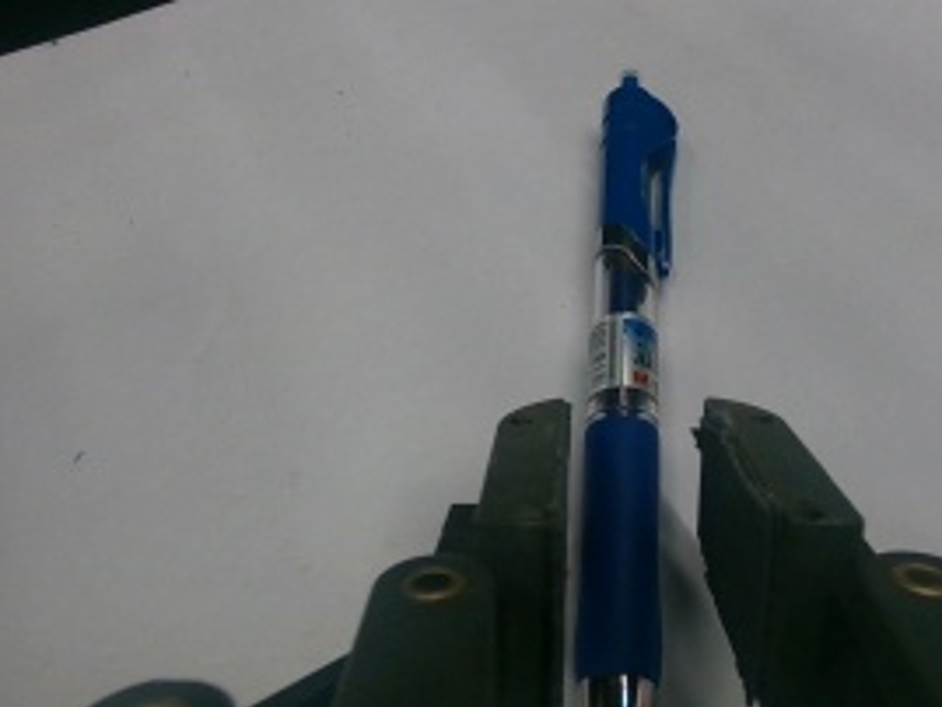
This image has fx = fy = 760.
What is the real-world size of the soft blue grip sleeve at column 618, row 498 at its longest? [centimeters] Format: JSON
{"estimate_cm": 3.3}

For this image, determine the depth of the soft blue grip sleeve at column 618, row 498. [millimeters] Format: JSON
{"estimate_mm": 94}

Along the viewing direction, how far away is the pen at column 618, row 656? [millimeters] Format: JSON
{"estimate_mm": 84}

